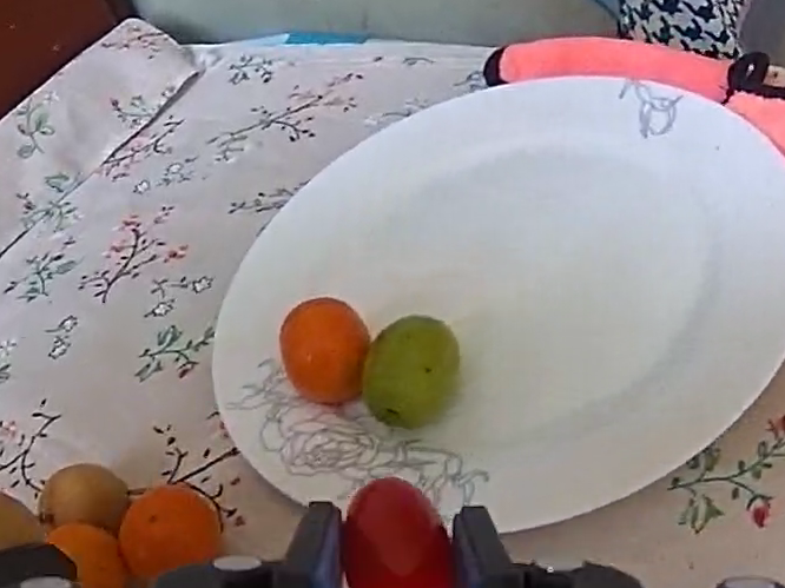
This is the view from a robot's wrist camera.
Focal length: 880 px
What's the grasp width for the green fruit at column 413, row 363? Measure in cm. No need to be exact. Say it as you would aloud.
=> Three centimetres.
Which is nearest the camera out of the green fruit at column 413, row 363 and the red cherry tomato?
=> The red cherry tomato.
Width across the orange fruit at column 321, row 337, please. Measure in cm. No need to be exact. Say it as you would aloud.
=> Three centimetres.
